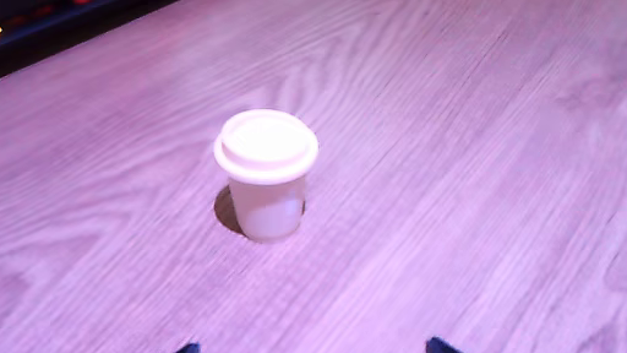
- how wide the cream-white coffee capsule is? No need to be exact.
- around 3 centimeters
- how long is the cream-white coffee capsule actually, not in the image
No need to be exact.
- around 5 centimeters
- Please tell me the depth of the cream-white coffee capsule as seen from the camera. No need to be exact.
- around 18 centimeters
